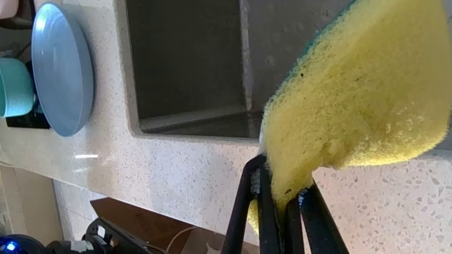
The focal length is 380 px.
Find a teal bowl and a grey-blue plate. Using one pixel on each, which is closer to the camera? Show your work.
Teal bowl: at (9, 77), depth ≈ 69.6 cm
Grey-blue plate: at (60, 56), depth ≈ 60.1 cm
Comparison: 60.1 < 69.6
Closer to the camera: grey-blue plate
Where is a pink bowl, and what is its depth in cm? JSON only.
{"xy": [1, 0], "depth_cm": 66.3}
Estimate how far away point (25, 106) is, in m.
0.734
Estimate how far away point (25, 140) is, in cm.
86.0
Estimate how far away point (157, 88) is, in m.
0.532
